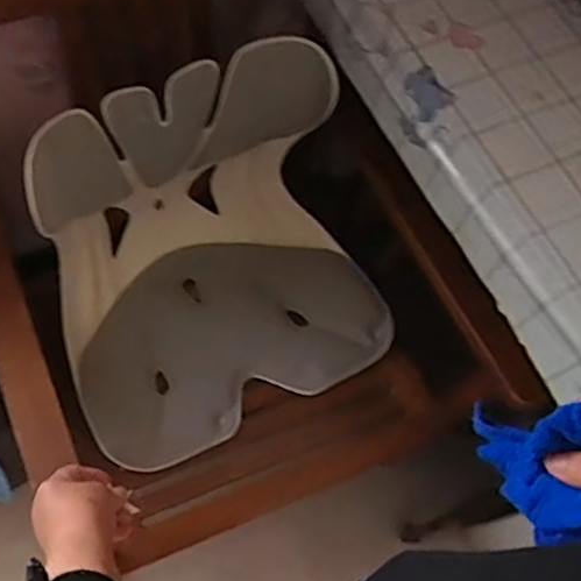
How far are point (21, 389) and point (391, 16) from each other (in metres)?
0.604

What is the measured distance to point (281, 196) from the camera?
3.718 ft

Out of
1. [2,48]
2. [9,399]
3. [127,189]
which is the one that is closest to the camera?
[9,399]

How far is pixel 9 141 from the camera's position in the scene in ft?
3.192

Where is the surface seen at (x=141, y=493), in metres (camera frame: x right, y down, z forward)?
(-0.203, 0.276, 0.937)

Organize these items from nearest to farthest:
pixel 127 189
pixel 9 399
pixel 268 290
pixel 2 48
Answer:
pixel 9 399, pixel 2 48, pixel 127 189, pixel 268 290

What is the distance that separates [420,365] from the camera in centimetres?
109.5

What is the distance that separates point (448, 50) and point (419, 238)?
23.3cm

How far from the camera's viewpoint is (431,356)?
106.3 centimetres

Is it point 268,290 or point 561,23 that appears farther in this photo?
point 268,290

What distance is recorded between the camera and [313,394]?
3.491ft

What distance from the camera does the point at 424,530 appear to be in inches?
52.95

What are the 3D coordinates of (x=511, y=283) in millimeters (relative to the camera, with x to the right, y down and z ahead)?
(217, -6, 760)

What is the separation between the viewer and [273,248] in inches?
45.57

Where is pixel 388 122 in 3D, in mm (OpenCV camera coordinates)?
(108, -194, 856)

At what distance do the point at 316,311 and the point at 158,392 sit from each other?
270mm

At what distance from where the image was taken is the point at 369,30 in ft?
2.729

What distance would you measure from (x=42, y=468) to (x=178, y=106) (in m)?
0.483

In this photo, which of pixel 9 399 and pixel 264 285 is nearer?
pixel 9 399

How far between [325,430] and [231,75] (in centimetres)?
51.7

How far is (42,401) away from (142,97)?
391 millimetres

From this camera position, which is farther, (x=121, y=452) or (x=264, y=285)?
(x=264, y=285)

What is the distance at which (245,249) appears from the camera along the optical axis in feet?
3.862
